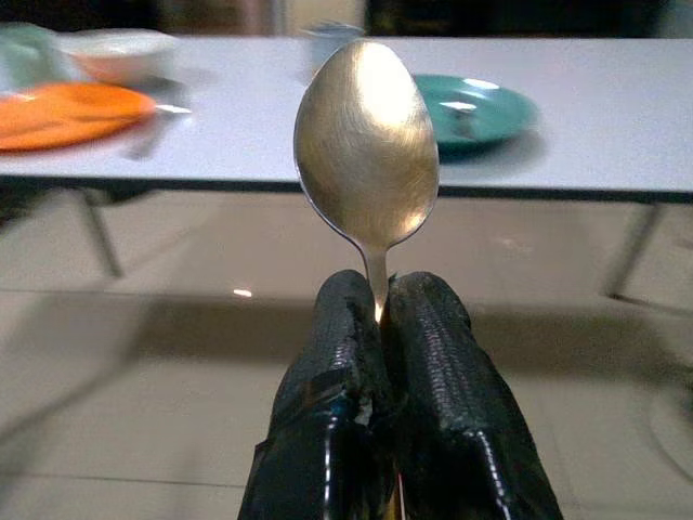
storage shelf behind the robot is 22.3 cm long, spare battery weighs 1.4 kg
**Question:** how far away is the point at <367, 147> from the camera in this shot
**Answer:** The depth is 4.3 in.

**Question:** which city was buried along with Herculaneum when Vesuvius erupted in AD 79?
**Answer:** Pompeii

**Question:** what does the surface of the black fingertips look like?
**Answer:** They have a fine, ribbed, woven-looking texture with a slight shine.

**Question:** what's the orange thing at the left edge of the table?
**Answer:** an orange plate

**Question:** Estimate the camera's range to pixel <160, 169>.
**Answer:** I'd say 16.2 in.

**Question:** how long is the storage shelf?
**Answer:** 22.3 cm

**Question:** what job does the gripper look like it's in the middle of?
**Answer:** It's holding up a spoon near a table of dishes, probably setting or clearing it.

